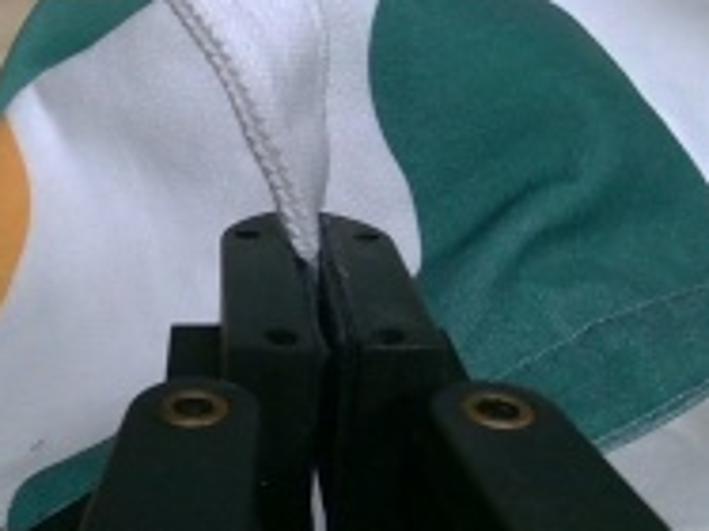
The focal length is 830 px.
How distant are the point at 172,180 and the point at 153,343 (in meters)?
0.046

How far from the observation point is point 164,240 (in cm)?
22.7

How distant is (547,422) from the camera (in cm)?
7.8

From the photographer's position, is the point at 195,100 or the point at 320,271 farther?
the point at 195,100

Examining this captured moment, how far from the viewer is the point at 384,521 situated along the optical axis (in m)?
0.087

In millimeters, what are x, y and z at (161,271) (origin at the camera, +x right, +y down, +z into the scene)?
(-54, 2, 226)

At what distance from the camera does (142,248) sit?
0.227 metres

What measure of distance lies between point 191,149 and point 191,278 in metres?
0.036

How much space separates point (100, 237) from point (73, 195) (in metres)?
0.015

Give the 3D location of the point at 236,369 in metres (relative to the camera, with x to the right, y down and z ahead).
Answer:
(-0.012, 0.011, 0.084)

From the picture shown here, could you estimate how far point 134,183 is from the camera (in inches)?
9.02

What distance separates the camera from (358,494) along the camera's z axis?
86 millimetres

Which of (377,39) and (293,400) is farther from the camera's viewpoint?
(377,39)

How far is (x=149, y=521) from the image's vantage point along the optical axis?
61 mm

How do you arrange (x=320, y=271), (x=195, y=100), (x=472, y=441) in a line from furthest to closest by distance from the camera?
(x=195, y=100) → (x=320, y=271) → (x=472, y=441)

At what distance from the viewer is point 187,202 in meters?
0.228

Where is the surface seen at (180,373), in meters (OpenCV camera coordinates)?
(-0.019, 0.012, 0.089)

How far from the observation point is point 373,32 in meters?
0.248

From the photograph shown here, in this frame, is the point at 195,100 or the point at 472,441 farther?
the point at 195,100

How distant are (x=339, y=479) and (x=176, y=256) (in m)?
0.151

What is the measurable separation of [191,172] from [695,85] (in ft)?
0.545

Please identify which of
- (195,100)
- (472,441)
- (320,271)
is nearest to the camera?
(472,441)
